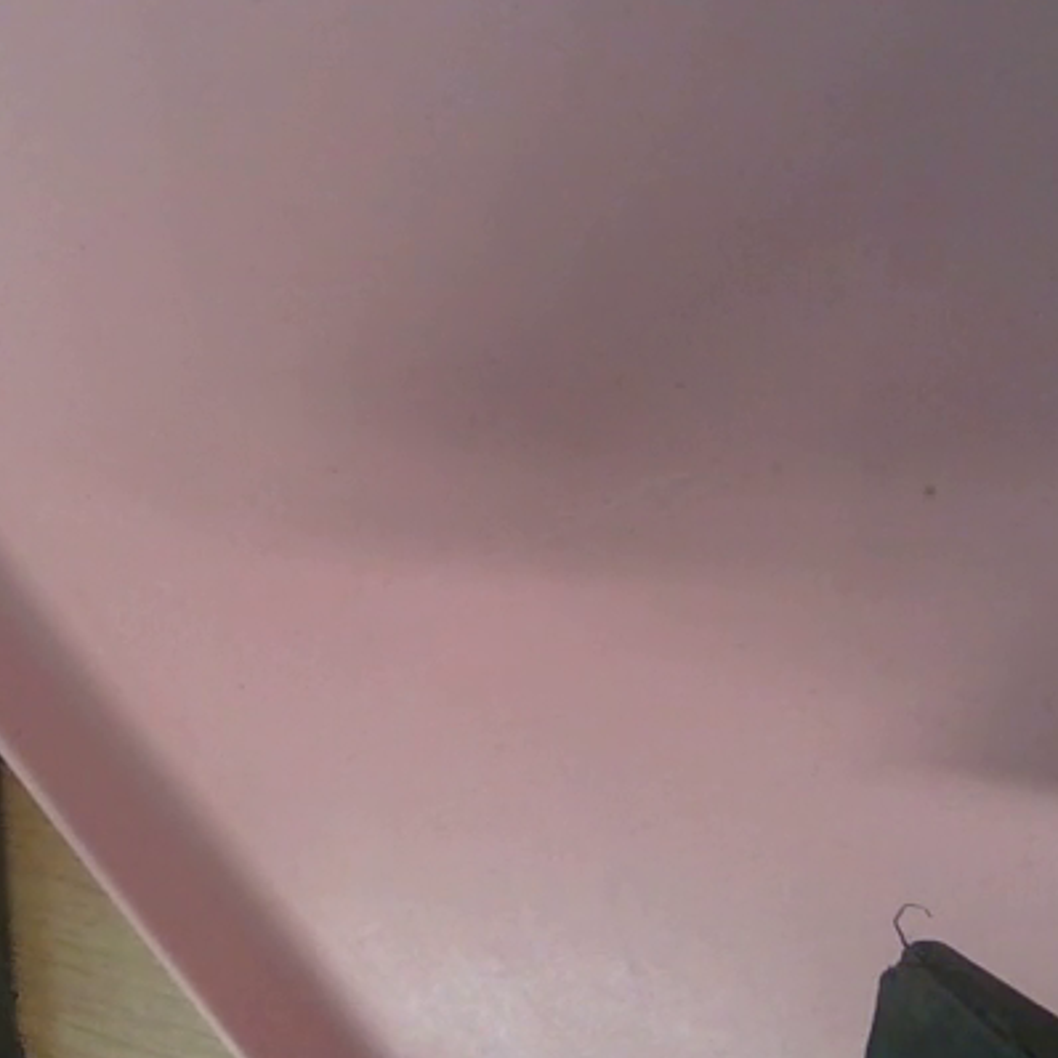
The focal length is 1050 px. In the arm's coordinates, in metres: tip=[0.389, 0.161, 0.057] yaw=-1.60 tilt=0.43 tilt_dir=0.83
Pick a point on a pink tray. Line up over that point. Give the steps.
Pink tray: pixel (562, 501)
Spot straight below the gripper: (557, 829)
Error right in the image ≈ 0.000 m
Error up in the image ≈ 0.042 m
Image right, in the arm's axes = (cos(yaw), sin(yaw)) = (cos(-1.60), sin(-1.60)) = (-0.029, -1.000)
Image up, in the arm's axes = (-sin(yaw), cos(yaw)) = (1.000, -0.029)
Move = error right * image right + error up * image up = 0.000 * (-0.029, -1.000) + 0.042 * (1.000, -0.029) = (0.042, -0.001) m
Target = tip + move = (0.389, 0.161) + (0.042, -0.001) = (0.431, 0.160) m
Distance to move = sqrt(0.042^2 + (-0.001)^2) = 0.042 m
Already lined up (within 0.02 m)? 0.042 >= 0.02, so no
